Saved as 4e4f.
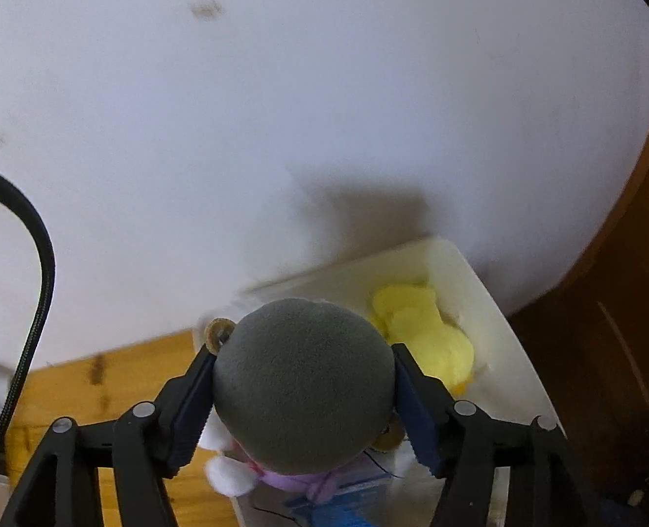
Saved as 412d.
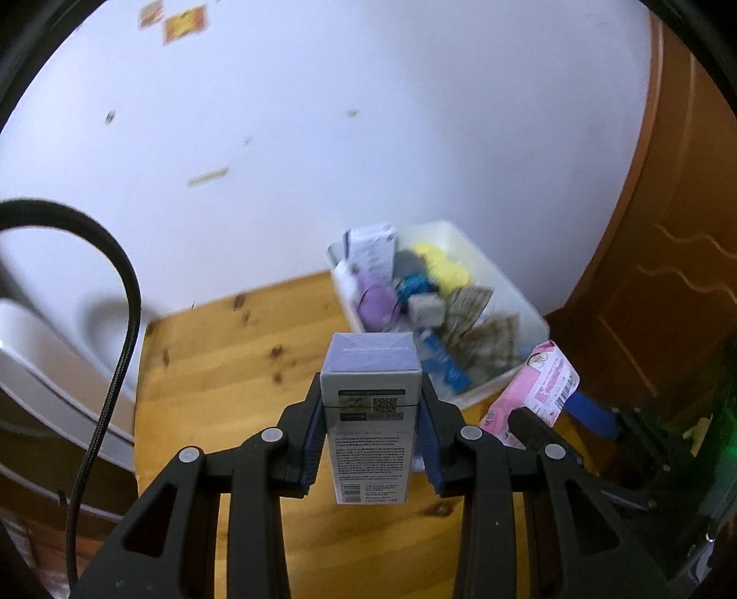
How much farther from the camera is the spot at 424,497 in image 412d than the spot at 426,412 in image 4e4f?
7.6 inches
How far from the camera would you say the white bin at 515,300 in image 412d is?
14.2 inches
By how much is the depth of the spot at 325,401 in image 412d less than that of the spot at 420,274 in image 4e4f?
6.1 inches
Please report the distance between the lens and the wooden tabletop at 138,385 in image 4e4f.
10.2 inches
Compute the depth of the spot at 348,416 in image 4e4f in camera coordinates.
3.2 inches
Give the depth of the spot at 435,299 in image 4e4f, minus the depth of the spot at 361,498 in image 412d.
5.2 inches
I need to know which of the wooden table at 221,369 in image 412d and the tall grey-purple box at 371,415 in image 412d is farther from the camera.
the wooden table
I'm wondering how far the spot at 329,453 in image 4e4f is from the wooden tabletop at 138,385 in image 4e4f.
11.0 inches
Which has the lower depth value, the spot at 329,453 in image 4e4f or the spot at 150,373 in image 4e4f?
the spot at 329,453 in image 4e4f
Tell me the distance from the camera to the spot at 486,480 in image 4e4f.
1.8 inches
